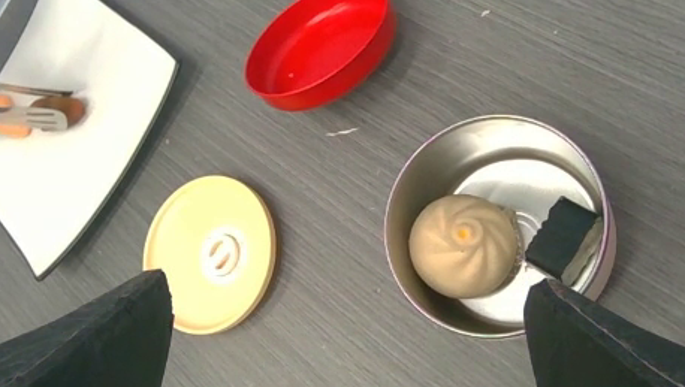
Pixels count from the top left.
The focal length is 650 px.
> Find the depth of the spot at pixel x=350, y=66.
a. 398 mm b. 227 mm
a. 398 mm
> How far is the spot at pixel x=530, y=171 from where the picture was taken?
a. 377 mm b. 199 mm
a. 377 mm
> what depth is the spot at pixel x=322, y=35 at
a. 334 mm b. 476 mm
b. 476 mm
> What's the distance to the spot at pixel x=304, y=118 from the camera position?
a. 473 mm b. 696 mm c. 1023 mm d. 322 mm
a. 473 mm
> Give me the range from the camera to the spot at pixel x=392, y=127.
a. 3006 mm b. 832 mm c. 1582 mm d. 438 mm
d. 438 mm
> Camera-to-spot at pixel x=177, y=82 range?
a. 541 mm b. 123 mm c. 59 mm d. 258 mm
a. 541 mm
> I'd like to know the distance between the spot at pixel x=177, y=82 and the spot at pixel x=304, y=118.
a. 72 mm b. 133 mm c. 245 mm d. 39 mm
b. 133 mm
